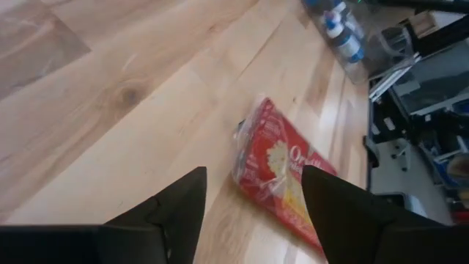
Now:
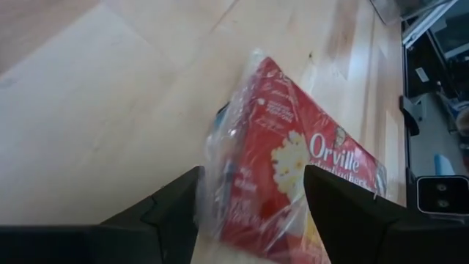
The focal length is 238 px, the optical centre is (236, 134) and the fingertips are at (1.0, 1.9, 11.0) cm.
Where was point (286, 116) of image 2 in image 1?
[276, 132]
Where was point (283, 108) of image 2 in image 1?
[275, 126]
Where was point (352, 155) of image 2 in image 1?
[318, 164]
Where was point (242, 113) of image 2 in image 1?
[252, 126]
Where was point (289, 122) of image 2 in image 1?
[277, 135]
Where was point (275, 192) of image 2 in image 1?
[268, 170]
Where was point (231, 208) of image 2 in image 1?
[244, 172]
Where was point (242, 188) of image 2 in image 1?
[250, 165]
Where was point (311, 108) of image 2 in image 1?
[293, 130]
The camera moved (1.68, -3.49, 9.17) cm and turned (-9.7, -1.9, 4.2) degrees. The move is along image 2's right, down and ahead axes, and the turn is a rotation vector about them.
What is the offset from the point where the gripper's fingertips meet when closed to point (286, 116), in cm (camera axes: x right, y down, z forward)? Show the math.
Same point in image 1: (276, 132)
Lens distortion: small
With the camera's turn undone = (276, 132) rotated by (9.7, 1.9, -4.2) degrees = (283, 88)
Shift in y = 88 − 116 = -28 px
Pixels from centre = 88 − 134 = -46 px
Depth = (focal length × move down − pixels from centre × move ahead) ÷ shift = (238 × (-3.49) − (-46) × 9.17) ÷ (-28) = (-830.62 − (-421.82)) ÷ (-28) = -408.8 ÷ (-28) = 14.6 cm
Right of the camera = (x − centre x) × depth ÷ focal length = (286 − 236) × 14.6 ÷ 238 = 3.1 cm
Down from the camera = (y − centre y) × depth ÷ focal length = (116 − 134) × 14.6 ÷ 238 = -1.1 cm
From the fingertips = (right, down, depth) − fingertips = (3.1, -1.1, 14.6) − (1.0, 1.9, 11.0) = (2.1, -3.0, 3.6) cm
If I closed now, would that point be between the fingertips? no
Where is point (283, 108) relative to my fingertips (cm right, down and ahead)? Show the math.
Same point in image 1: (275, 126)
Lens distortion: small
With the camera's turn undone = (275, 126) rotated by (9.7, 1.9, -4.2) degrees = (282, 82)
Shift in y = 82 − 108 = -26 px
Pixels from centre = 82 − 134 = -52 px
Depth = (focal length × move down − pixels from centre × move ahead) ÷ shift = (238 × (-3.49) − (-52) × 9.17) ÷ (-26) = (-830.62 − (-476.84)) ÷ (-26) = -353.78 ÷ (-26) = 13.6 cm
Right of the camera = (x − centre x) × depth ÷ focal length = (283 − 236) × 13.6 ÷ 238 = 2.7 cm
Down from the camera = (y − centre y) × depth ÷ focal length = (108 − 134) × 13.6 ÷ 238 = -1.5 cm
From the fingertips = (right, down, depth) − fingertips = (2.7, -1.5, 13.6) − (1.0, 1.9, 11.0) = (1.7, -3.4, 2.6) cm
If I closed now, would that point be between the fingertips? no
